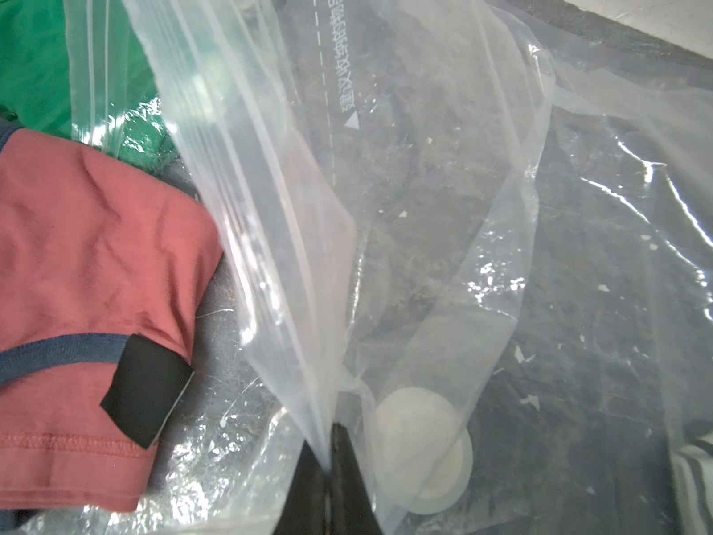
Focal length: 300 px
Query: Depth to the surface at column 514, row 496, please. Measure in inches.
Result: The camera sees the surface at column 514, row 496 at a depth of 6.5 inches.
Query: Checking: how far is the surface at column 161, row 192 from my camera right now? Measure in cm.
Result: The surface at column 161, row 192 lies at roughly 17.8 centimeters from the camera.
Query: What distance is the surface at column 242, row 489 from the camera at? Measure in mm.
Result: In this image, the depth of the surface at column 242, row 489 is roughly 154 millimeters.
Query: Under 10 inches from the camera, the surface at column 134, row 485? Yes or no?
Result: yes
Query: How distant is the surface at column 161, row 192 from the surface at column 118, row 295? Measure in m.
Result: The segment joining the surface at column 118, row 295 and the surface at column 161, row 192 has a length of 0.063 meters.
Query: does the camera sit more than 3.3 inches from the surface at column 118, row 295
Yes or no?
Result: yes
